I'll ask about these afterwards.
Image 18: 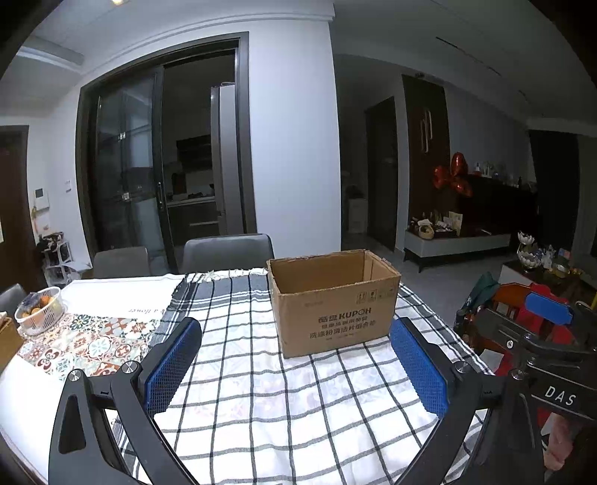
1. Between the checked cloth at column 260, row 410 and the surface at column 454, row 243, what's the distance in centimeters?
274 cm
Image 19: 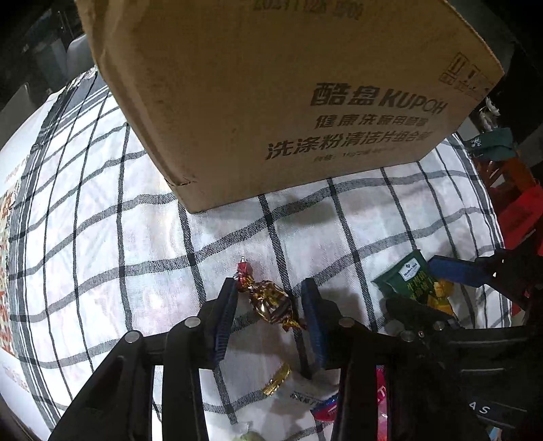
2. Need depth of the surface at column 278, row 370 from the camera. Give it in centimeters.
11 cm
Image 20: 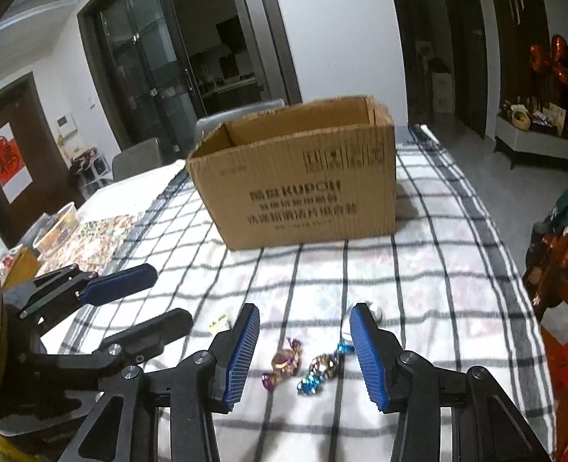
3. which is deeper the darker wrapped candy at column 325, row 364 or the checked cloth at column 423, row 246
The checked cloth
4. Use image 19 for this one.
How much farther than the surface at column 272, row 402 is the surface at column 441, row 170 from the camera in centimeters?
7 cm
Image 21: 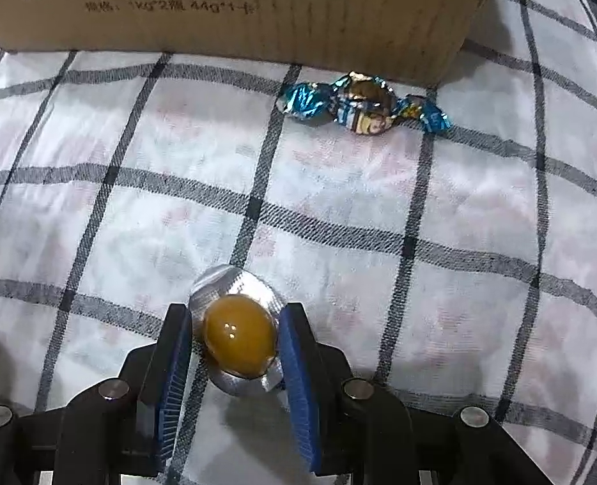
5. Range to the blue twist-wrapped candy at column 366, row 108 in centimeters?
14 cm
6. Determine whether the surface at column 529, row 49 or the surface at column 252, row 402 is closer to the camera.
The surface at column 252, row 402
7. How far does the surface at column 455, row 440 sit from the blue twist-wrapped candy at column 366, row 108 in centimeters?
11 cm
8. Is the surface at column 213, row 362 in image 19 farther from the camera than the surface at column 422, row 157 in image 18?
Nope
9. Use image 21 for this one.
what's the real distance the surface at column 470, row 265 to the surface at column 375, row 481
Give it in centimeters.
10 cm
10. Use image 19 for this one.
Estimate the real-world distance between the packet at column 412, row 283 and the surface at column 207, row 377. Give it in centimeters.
16 cm
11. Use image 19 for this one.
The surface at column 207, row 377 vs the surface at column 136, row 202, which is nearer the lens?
The surface at column 207, row 377
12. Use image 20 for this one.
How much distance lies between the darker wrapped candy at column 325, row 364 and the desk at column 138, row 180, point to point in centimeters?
95 cm
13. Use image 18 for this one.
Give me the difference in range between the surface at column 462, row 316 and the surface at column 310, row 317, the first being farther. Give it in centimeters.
17 cm
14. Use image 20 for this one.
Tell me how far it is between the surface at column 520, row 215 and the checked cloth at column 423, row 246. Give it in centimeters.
161 cm
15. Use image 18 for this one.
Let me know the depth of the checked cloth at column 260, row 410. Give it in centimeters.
30 cm
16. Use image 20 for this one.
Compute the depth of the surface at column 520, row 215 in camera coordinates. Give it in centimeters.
110 cm
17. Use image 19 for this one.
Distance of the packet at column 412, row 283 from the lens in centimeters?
12 cm
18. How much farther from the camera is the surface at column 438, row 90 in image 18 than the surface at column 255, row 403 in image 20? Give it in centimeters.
175 cm
